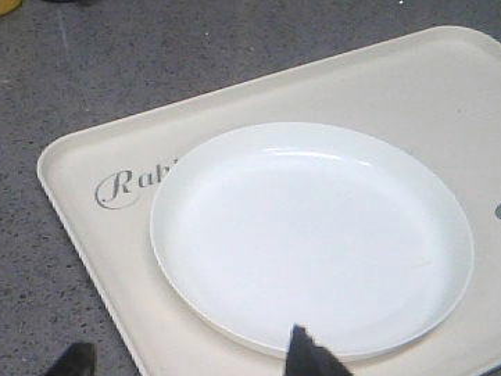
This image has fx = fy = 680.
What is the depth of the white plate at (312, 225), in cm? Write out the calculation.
True span ≈ 18.4 cm
Edges: (150, 233), (473, 246)
Span in the image = sqrt((473 - 150)^2 + (246 - 233)^2) = 323 px
Depth = focal length * true span / span in the image = 680 * 18.4 / 323 = 38.7 cm
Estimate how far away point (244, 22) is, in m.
0.581
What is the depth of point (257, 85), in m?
0.503
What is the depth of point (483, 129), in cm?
48.3
